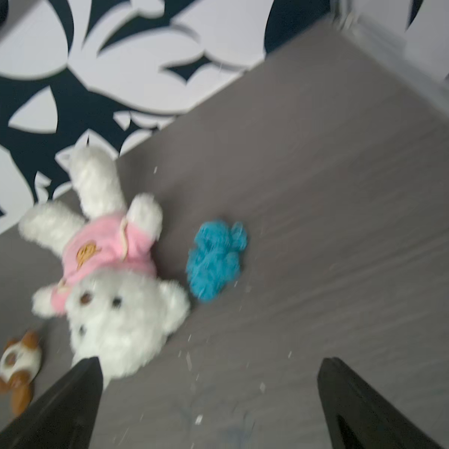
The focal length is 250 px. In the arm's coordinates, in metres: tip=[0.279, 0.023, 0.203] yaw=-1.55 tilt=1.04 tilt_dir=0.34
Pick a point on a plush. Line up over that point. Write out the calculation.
Plush: at (124, 309)
Going straight down, the gripper lands at: (314, 371)
Error right in the picture ~ -0.180 m
Error up in the picture ~ 0.057 m
Picture right, in the arm's axes = (cos(yaw), sin(yaw)) = (cos(-1.55), sin(-1.55)) = (0.021, -1.000)
Picture up, in the arm's axes = (-sin(yaw), cos(yaw)) = (1.000, 0.021)
Move = error right * picture right + error up * picture up = -0.180 * (0.021, -1.000) + 0.057 * (1.000, 0.021) = (0.053, 0.181) m
New position = tip + move = (0.279, 0.023) + (0.053, 0.181) = (0.332, 0.204) m
Distance to move = sqrt(0.053**2 + 0.181**2) = 0.189 m
Lined up before moving (within 0.02 m)? 0.189 >= 0.02, so no
